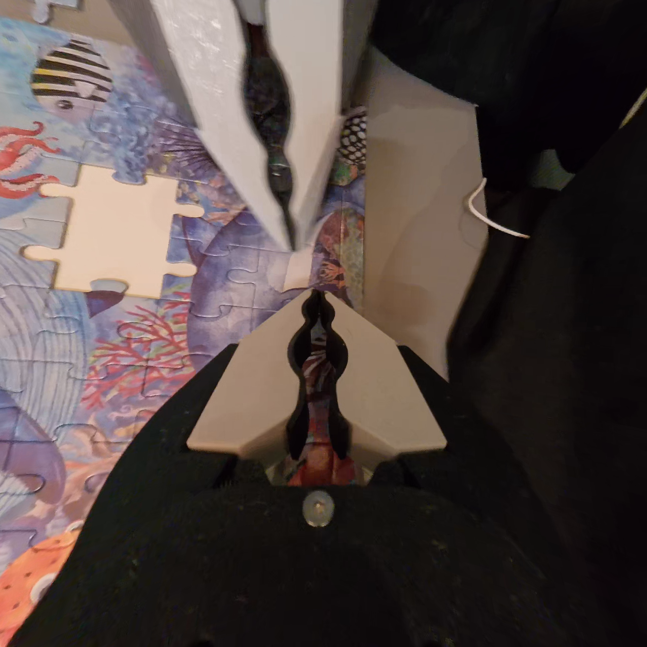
> Not the pixel distance, the real one: how far is the spot at pixel <63, 557> from the spot at pixel <102, 8> in centimeters? Tell me briefly.
Straight line: 29.0 cm.
> Not the pixel distance, the real one: how far is the spot at pixel <255, 447> from the spot at pixel <254, 110> in centimeters? Tell me briefly.
Straight line: 19.4 cm.
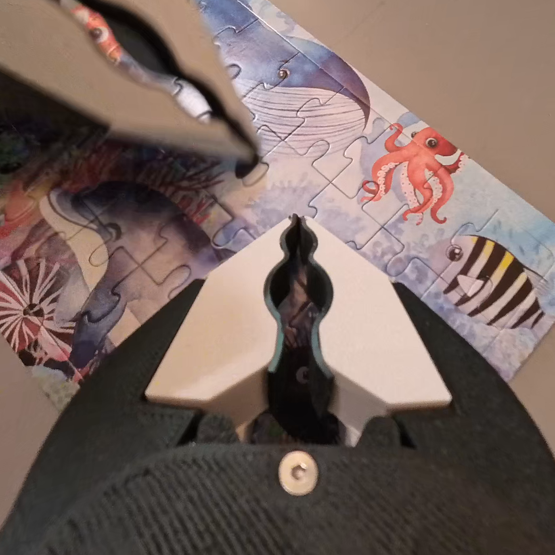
> Not the pixel distance, the real one: how far is the spot at pixel <432, 126> from the spot at pixel <31, 369> in centimeters? Tell me briefly.
Straight line: 22.2 cm.
> Not the pixel distance, the real one: how far is the spot at pixel <421, 58> from the spot at pixel <148, 135> in centimeters? Tell me briefly.
Straight line: 15.4 cm.
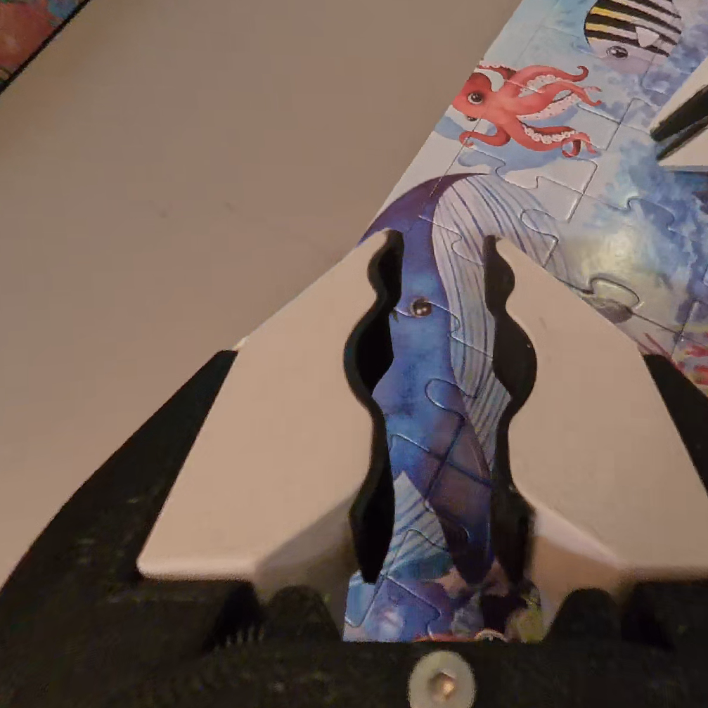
> Not the pixel distance, the real one: how far is the spot at pixel <588, 688> from the spot at pixel <92, 224> in centimeters? Tell me briefly.
Straight line: 21.0 cm.
> Not the pixel distance, the real one: how far is the spot at pixel <500, 570> from the spot at pixel <358, 606> in centimeters? Tell me briefly.
Straight line: 3.8 cm.
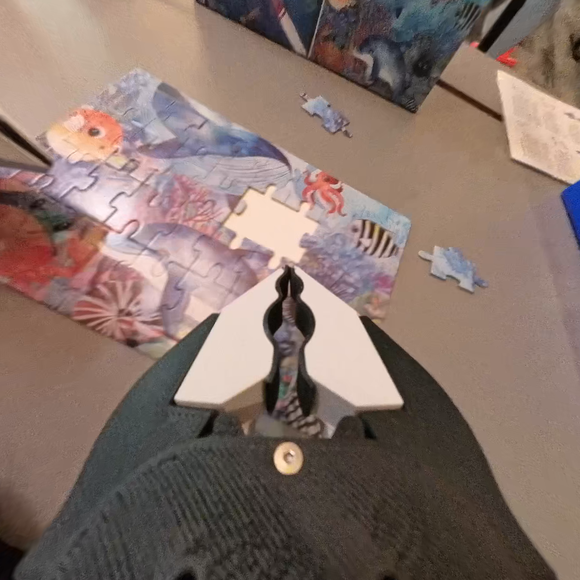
> Not the pixel distance, the real one: how far is the spot at pixel <52, 396> from the spot at pixel <459, 208> in centimeters? Tell me briefly.
Straight line: 37.7 cm.
> Not the pixel distance, the real one: how far is the spot at pixel <59, 252> from the spot at pixel <34, 464> in centimeters? Tell me briefly.
Straight line: 12.2 cm.
